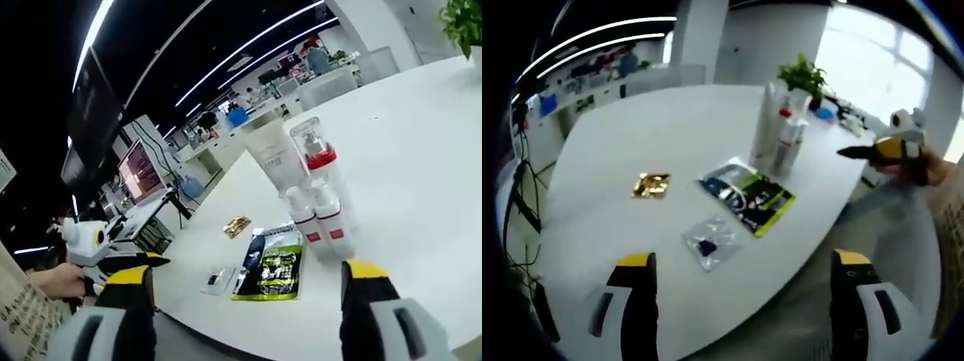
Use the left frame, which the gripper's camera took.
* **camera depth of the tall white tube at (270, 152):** 0.226 metres.
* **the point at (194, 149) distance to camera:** 3.798 metres.
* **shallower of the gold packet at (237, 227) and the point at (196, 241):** The gold packet at (237, 227).
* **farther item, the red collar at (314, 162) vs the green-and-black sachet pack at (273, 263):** The green-and-black sachet pack.
